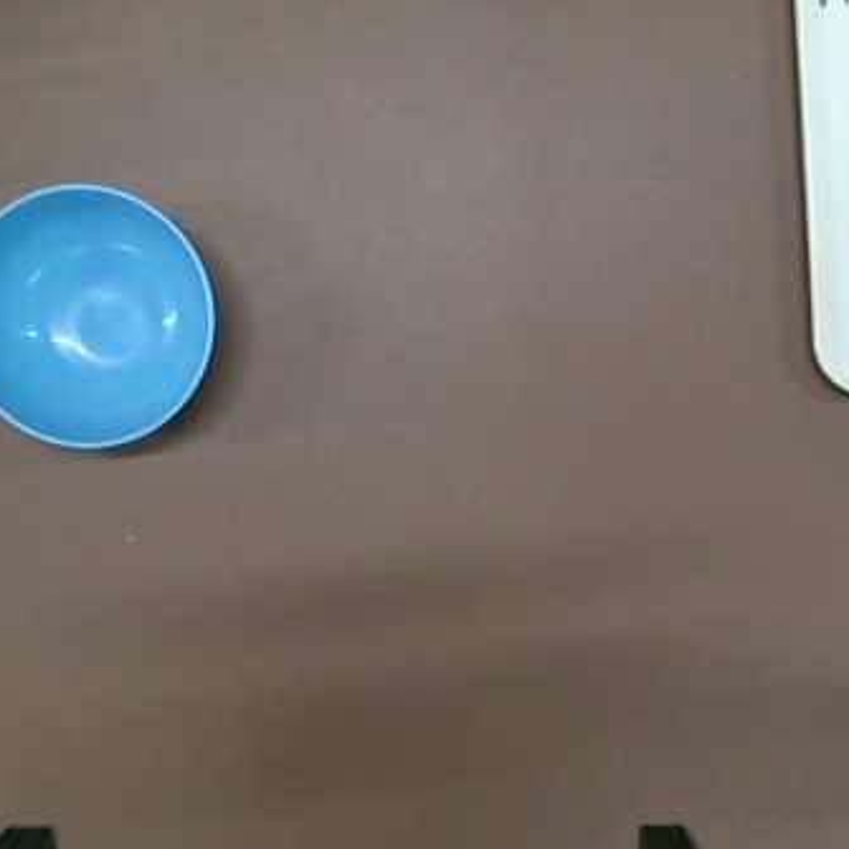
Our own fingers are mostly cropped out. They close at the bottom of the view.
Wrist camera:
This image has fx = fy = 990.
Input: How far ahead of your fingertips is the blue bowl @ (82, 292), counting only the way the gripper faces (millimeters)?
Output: Around 388 mm to go.
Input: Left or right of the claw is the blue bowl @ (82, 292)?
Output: Confirmed: left.
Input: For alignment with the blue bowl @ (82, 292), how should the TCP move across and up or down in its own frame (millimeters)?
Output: Go 173 mm to the left and 129 mm up.
